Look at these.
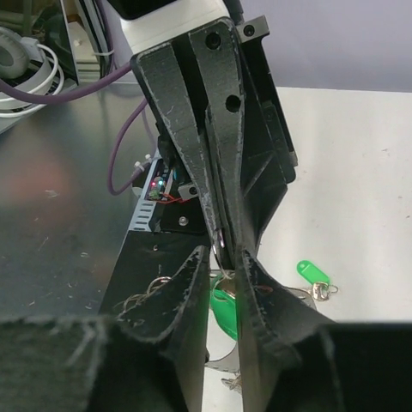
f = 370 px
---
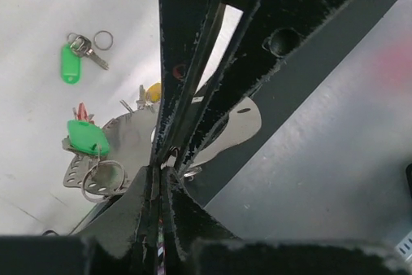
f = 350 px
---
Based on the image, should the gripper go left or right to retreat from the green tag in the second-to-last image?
left
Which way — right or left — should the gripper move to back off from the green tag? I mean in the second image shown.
right
